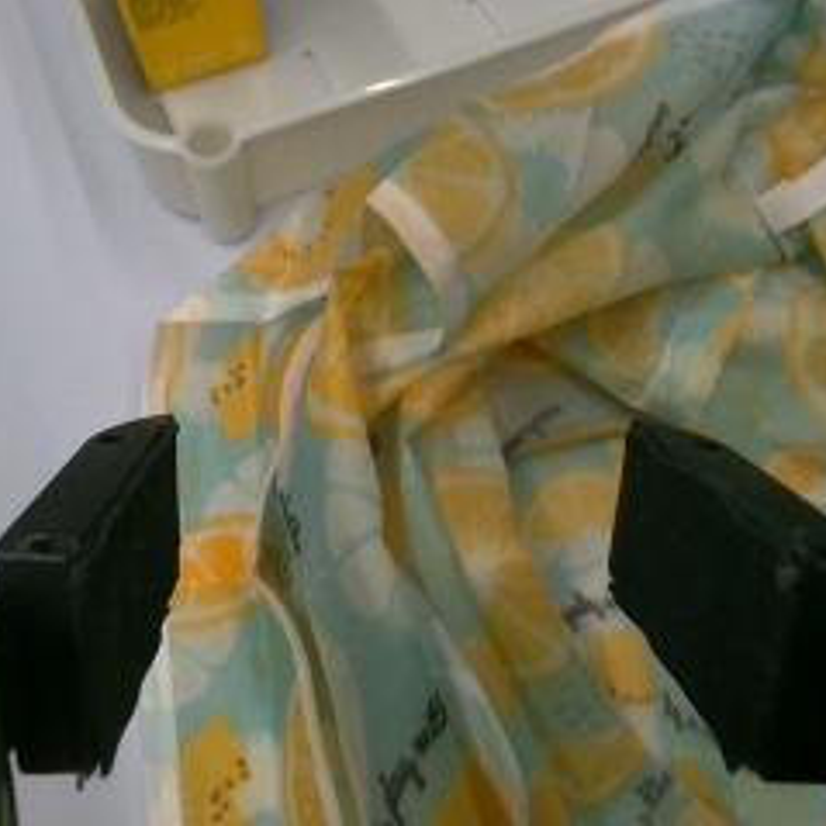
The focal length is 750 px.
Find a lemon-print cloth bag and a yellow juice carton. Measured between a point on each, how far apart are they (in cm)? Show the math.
Lemon-print cloth bag: pixel (713, 236), depth ≈ 18.1 cm
Yellow juice carton: pixel (195, 36), depth ≈ 24.2 cm
Offset in the image plane ≈ 15.7 cm
Depth offset = 24.2 - 18.1 = 6.1 cm
Total distance = √(offset in the image plane² + depth offset²) = √(15.7² + 6.1²) = 16.8 cm
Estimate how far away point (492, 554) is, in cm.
14.3
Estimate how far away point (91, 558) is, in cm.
6.9
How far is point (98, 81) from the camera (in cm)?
21.0
